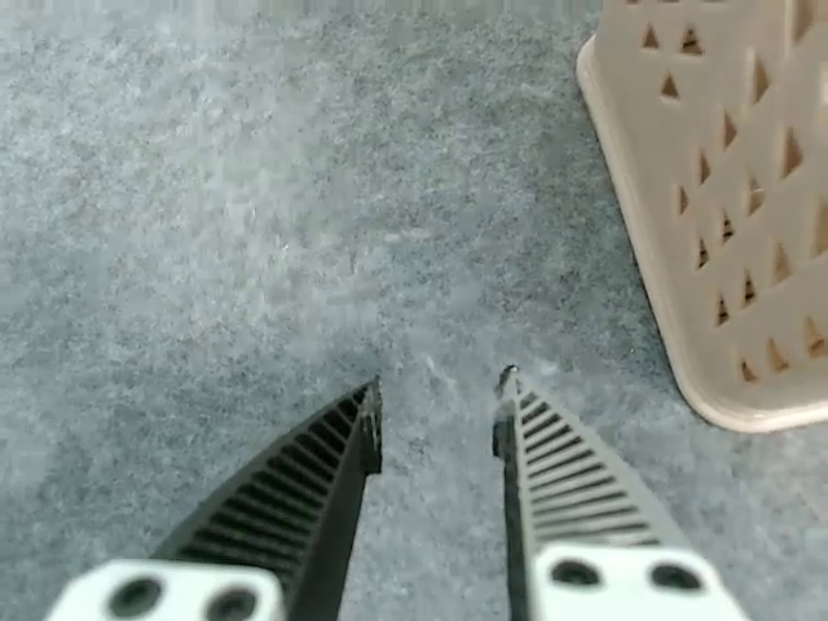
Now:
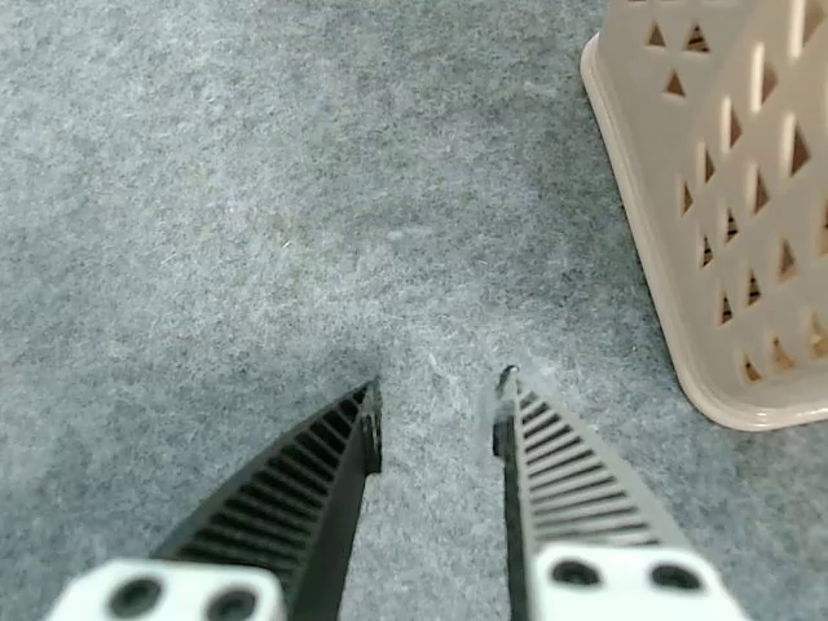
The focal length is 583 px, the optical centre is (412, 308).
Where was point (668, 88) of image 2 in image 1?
[663, 90]
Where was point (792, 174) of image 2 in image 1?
[786, 175]
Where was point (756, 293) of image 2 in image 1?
[751, 294]
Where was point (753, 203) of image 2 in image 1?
[748, 205]
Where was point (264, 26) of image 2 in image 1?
[262, 29]
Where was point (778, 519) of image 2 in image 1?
[775, 521]
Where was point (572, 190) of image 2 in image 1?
[568, 193]
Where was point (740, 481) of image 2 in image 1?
[738, 483]
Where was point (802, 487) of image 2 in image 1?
[799, 489]
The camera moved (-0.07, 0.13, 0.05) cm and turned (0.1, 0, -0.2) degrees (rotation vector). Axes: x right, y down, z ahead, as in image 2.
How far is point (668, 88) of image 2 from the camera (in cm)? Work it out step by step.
Match in image 1: (663, 90)
Lens distortion: small
Without the rotation = (663, 90) rotated by (-0.1, 0, 0.2) degrees = (664, 92)
Shift in x = 664 − 668 = -4 px, too small to triangulate
Estimated depth ≈ 14.7 cm
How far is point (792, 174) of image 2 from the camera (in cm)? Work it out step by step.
Match in image 1: (786, 175)
Lens distortion: small
Without the rotation = (786, 175) rotated by (-0.1, 0, 0.2) degrees = (786, 177)
Shift in x = 786 − 792 = -6 px, too small to triangulate
Estimated depth ≈ 10.8 cm
